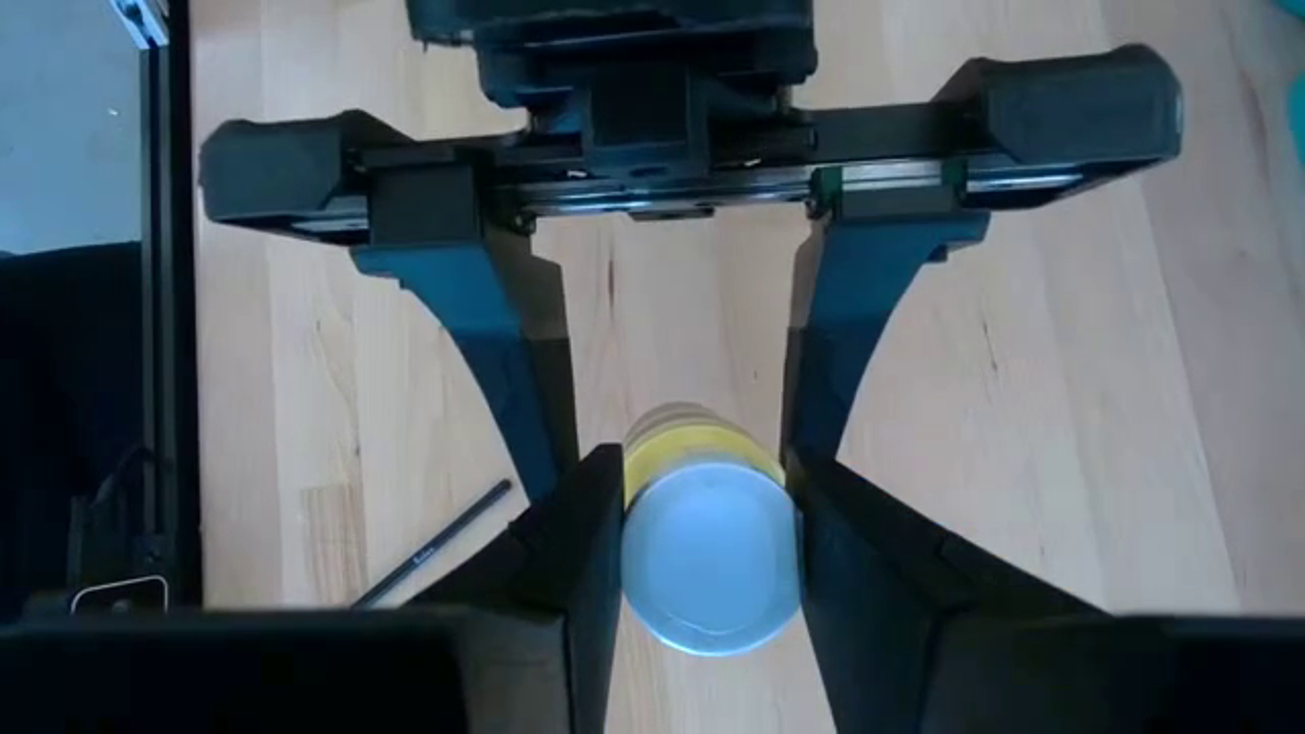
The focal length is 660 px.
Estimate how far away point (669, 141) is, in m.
0.12
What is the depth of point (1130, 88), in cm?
10.5
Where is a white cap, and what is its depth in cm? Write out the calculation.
Position in the image: (708, 541)
Edge pixels: (711, 461), (711, 655)
Size in pixels = 655 - 461 = 194 px
Physical size: about 2.7 cm
Distance from the camera = focal length * physical size / size in pixels = 660 * 2.7 / 194 = 9.2 cm
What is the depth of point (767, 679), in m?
0.29
